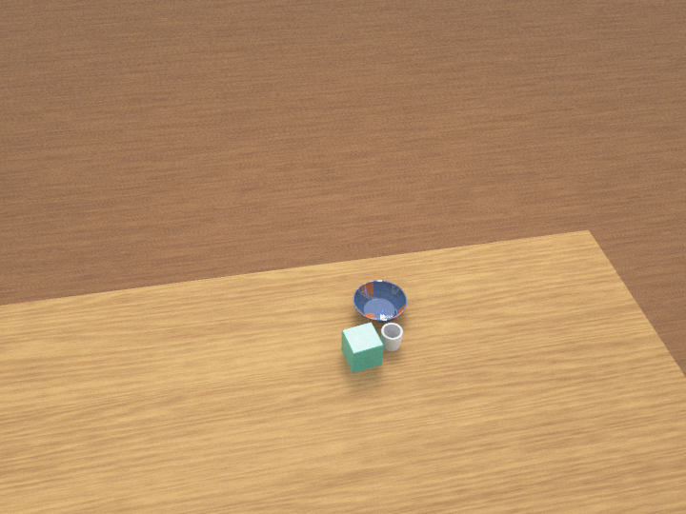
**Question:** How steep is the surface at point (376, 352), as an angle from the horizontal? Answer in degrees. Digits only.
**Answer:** 89

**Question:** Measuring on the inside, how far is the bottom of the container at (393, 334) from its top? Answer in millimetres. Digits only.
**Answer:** 30

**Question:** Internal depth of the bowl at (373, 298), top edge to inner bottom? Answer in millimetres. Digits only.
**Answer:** 25

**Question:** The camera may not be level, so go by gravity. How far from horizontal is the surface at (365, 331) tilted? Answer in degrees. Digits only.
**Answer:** 0

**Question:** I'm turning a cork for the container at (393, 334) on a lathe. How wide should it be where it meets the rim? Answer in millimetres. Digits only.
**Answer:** 29

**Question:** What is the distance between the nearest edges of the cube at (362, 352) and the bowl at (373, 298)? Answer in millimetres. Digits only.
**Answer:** 24

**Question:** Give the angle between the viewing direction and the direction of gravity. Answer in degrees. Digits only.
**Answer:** 46

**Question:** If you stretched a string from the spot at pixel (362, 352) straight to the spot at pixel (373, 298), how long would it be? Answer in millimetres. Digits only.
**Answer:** 162

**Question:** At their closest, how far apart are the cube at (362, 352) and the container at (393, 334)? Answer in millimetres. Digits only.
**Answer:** 13

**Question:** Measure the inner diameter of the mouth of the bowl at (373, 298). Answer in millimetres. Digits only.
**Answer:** 88

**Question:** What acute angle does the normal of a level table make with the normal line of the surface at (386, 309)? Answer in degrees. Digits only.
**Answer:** 0

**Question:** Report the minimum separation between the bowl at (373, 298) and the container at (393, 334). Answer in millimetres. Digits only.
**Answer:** 10

